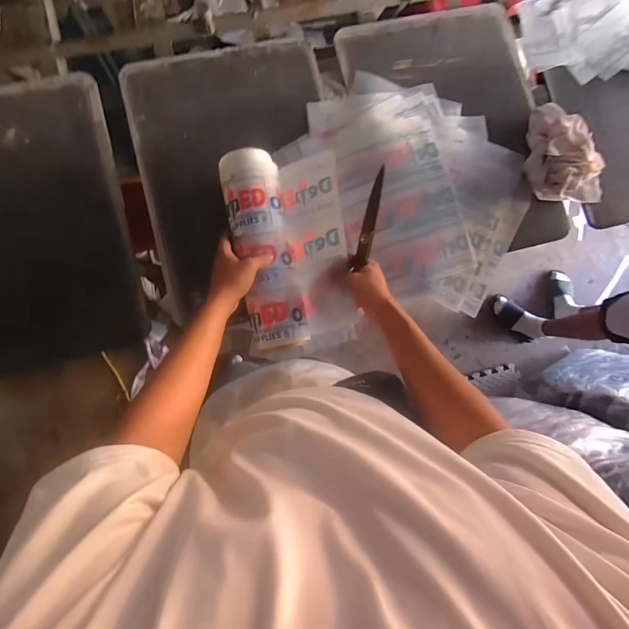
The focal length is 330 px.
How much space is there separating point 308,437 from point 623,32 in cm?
110.4

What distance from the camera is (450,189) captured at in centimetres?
68.0

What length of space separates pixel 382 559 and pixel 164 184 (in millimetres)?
712

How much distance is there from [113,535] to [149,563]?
4.3cm

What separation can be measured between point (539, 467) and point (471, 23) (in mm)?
873

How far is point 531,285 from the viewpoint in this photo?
151.6 centimetres

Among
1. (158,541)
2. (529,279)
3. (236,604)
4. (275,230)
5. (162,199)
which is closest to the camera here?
(236,604)

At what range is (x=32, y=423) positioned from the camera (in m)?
1.277

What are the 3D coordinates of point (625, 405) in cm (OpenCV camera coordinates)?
(108.5, 31.6, 115.9)

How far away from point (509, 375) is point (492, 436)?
1289 millimetres

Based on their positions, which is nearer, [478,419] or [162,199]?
[478,419]

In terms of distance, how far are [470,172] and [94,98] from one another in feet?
2.519

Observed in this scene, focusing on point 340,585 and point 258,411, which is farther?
point 258,411

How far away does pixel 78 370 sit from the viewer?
132.9 cm

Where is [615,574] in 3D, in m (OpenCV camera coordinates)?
(0.180, 0.155, 0.199)

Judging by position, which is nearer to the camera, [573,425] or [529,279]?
[573,425]

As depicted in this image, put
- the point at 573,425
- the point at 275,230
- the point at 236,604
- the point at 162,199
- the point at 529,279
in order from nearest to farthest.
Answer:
the point at 236,604 → the point at 275,230 → the point at 162,199 → the point at 573,425 → the point at 529,279

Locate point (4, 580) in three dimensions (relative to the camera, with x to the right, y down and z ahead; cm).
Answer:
(-20.3, 17.5, 21.8)

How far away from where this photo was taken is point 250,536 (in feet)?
0.707

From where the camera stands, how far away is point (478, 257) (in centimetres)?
68.9

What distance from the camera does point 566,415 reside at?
3.716 feet

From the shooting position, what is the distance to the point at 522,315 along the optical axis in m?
1.447

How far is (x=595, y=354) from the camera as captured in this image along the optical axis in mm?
1434
